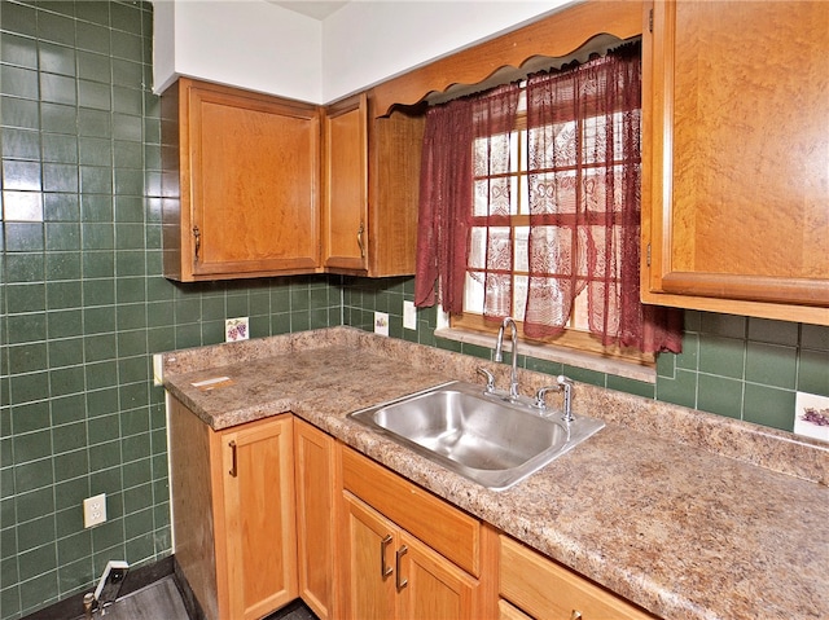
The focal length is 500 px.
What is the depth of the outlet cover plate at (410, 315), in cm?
217.8
